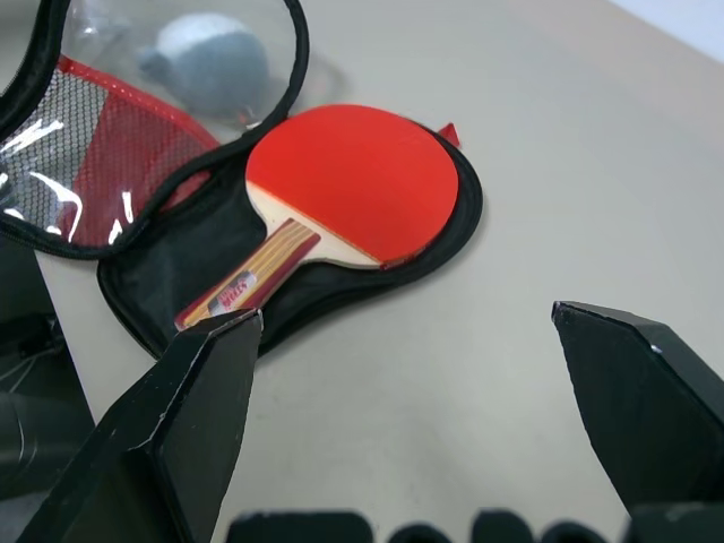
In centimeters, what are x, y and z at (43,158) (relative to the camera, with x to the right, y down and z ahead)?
(-20.2, -7.3, 28.6)

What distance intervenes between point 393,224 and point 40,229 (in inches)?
8.53

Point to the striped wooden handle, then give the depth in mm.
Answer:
[255, 277], 254 mm

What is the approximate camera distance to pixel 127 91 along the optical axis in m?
0.294

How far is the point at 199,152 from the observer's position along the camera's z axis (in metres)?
0.306

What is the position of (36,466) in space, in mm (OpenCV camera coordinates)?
(-303, 185, 420)

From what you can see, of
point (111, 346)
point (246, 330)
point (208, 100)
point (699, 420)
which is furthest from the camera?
point (208, 100)

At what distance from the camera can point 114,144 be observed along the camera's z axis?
292mm

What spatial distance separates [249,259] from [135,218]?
82 millimetres

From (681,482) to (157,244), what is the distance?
0.906 ft

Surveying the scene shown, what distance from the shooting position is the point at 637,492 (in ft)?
0.238

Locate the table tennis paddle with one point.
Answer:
(345, 182)

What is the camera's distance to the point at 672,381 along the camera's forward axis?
0.065 m

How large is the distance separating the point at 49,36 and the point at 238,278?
0.680 ft

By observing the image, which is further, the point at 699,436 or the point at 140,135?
the point at 140,135

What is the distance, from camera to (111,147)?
0.955 ft

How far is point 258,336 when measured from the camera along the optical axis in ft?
0.333

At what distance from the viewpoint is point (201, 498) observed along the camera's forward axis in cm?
6.8

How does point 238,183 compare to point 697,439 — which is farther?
point 238,183
